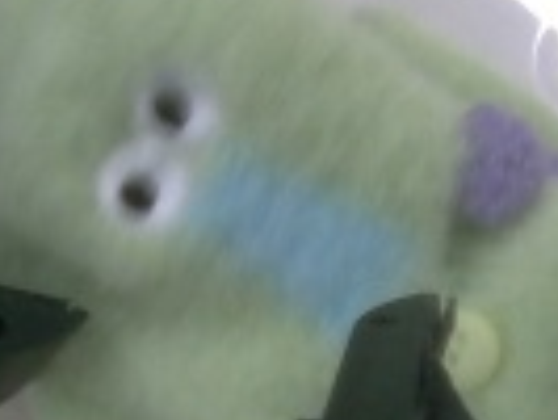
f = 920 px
Q1. the depth at the point at 467,182, in millimeters? Tell me briefly.
A1. Maybe 124mm.

Q2. In three-dimensional space, how far apart are the point at 451,136 and the toy at 279,245, in millimeters? Tell me briefly.
A2. 28mm

Q3. How far away does the toy at 279,245 sit from the point where this was shot, in millimeters? Tell me briefly.
A3. Maybe 126mm.

Q4. How far are the point at 312,354 and the point at 320,304 from each other, in millimeters? Tell me briefly.
A4. They're about 8mm apart.

Q5. Range to the point at 530,98, in millimeters? Tell me briefly.
A5. I'd say 161mm.

Q6. Camera-to-point at 312,354 range, in millimeters? Tell me briefly.
A6. Depth: 110mm.

Q7. Given 200mm, is the point at 451,136 nearer the camera than that? Write 1 for yes and 0 for no.
A7. 1

Q8. how far away is the point at 291,237 from the camera in this shot
Report lengths in millimeters. Tell me briefly.
A8. That's 126mm.

